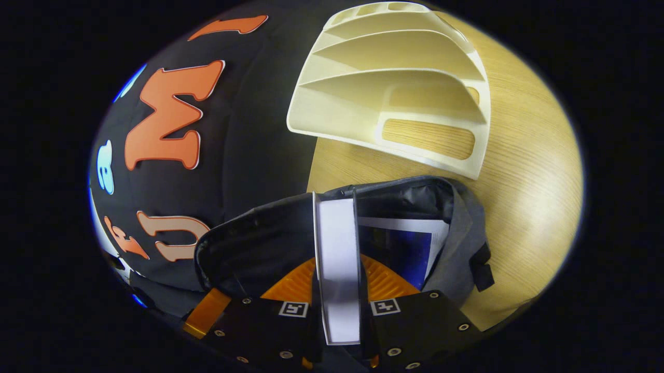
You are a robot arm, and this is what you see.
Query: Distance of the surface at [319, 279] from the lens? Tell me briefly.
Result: Approximately 0.102 m.
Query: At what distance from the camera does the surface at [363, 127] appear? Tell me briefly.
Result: It's about 0.280 m away.
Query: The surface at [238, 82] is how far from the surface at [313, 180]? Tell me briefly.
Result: Just about 0.446 m.
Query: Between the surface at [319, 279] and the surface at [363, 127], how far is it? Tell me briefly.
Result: Close to 0.276 m.
